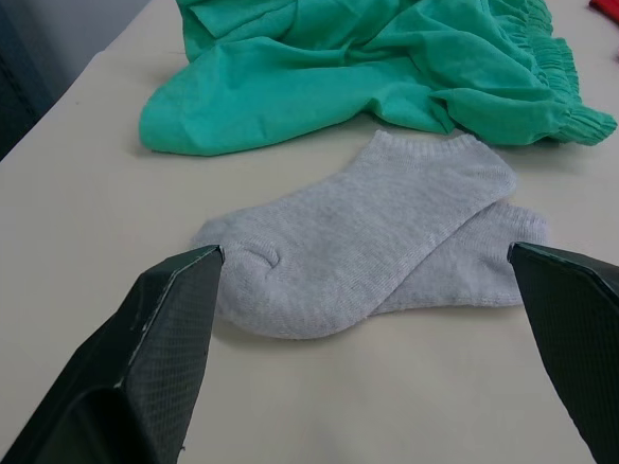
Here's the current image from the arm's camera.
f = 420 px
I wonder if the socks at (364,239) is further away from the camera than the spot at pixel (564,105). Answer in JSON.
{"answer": false}
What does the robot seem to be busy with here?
Probably picking up or sorting laundry
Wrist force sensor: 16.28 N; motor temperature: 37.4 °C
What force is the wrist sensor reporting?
16.28 N
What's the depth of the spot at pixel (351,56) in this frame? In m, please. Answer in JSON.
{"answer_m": 0.325}
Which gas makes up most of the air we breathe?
Nitrogen
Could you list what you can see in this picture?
There are grey socks, a crumpled green cloth item with a gathered edge, a bit of something red in the corner, and two dark gripper fingers, over a pale surface.
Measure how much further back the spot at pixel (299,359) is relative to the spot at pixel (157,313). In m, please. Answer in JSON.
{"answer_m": 0.104}
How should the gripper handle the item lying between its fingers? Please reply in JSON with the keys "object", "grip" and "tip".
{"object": "grey socks", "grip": "gentle pinch", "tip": "Pinch both layers together so neither one is left behind."}
